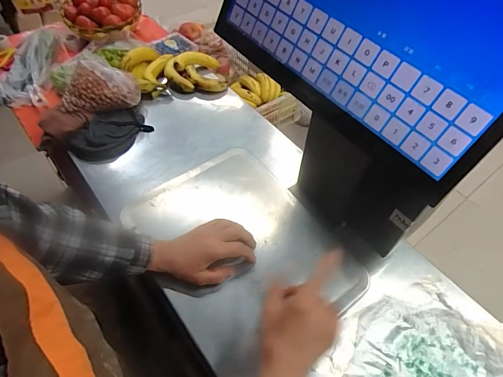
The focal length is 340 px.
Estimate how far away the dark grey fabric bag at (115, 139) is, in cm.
81.3
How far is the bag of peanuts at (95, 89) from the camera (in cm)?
83.1
